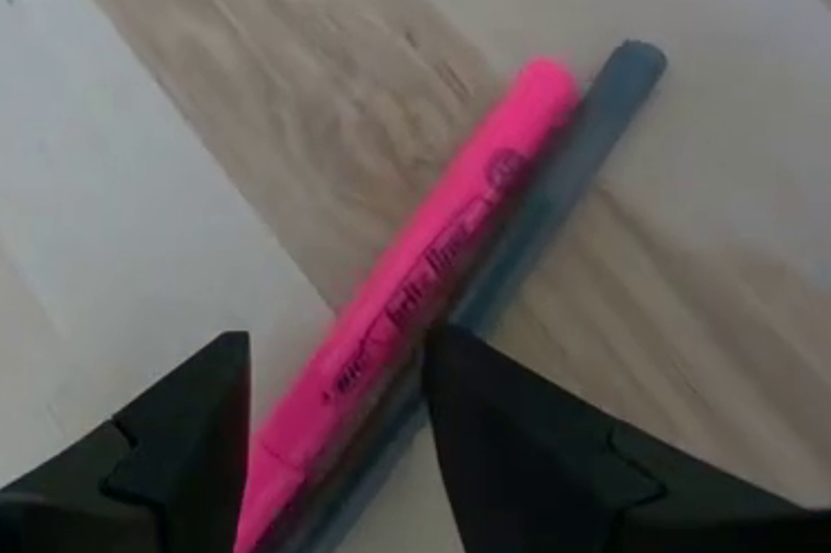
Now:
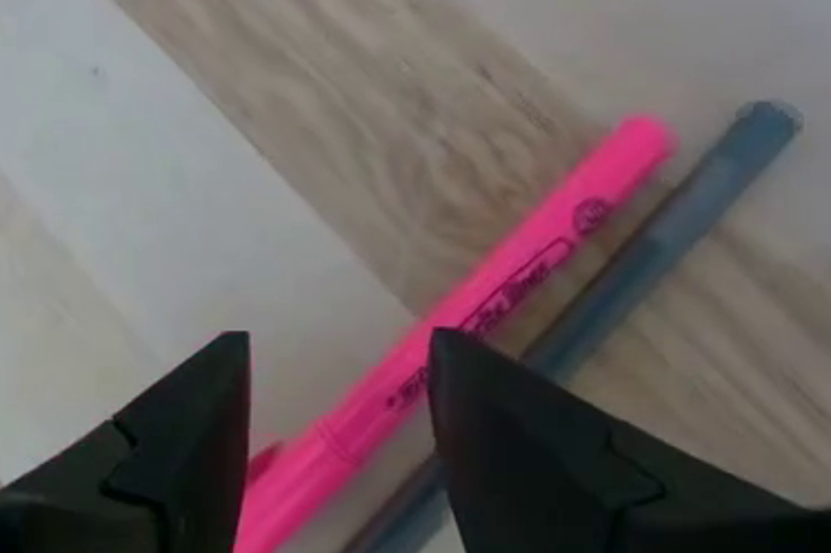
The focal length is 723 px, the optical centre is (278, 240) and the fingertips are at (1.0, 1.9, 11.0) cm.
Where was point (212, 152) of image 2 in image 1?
[122, 96]
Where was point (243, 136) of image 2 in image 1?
[156, 82]
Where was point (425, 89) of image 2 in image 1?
[349, 50]
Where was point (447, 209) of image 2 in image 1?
[355, 171]
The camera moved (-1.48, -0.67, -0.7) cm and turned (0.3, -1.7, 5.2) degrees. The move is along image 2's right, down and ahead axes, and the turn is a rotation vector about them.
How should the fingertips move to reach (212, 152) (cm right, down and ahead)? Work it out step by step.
Same point in image 1: (122, 96)
Lens distortion: small
Corrected for the turn = (122, 96) rotated by (-0.3, 1.7, -5.2) degrees = (132, 114)
Disparity in x = 132 - 212 = -80 px
Pixels from centre = 132 - 278 = -146 px
Depth = (focal length × move right - pixels from centre × move ahead) / disparity = (723 × (-1.48) - (-146) × (-0.7)) / (-80) = (-1070.04 - 102.2) / (-80) = -1172.24 / (-80) = 14.7 cm
Right of the camera = (x - centre x) × depth / focal length = (212 - 278) × 14.7 / 723 = -1.3 cm
Down from the camera = (y - centre y) × depth / focal length = (152 - 240) × 14.7 / 723 = -1.8 cm
From the fingertips = (right, down, depth) - fingertips = (-1.3, -1.8, 14.7) - (1.0, 1.9, 11.0) = (-2.3, -3.7, 3.7) cm
Between the fingers? no
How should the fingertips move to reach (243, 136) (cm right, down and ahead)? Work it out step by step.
Same point in image 1: (156, 82)
Lens distortion: small
Corrected for the turn = (156, 82) rotated by (-0.3, 1.7, -5.2) degrees = (165, 97)
Disparity in x = 165 - 243 = -78 px
Pixels from centre = 165 - 278 = -113 px
Depth = (focal length × move right - pixels from centre × move ahead) / disparity = (723 × (-1.48) - (-113) × (-0.7)) / (-78) = (-1070.04 - 79.1) / (-78) = -1149.14 / (-78) = 14.7 cm
Right of the camera = (x - centre x) × depth / focal length = (243 - 278) × 14.7 / 723 = -0.7 cm
Down from the camera = (y - centre y) × depth / focal length = (136 - 240) × 14.7 / 723 = -2.1 cm
From the fingertips = (right, down, depth) - fingertips = (-0.7, -2.1, 14.7) - (1.0, 1.9, 11.0) = (-1.7, -4.0, 3.7) cm
Between the fingers? no
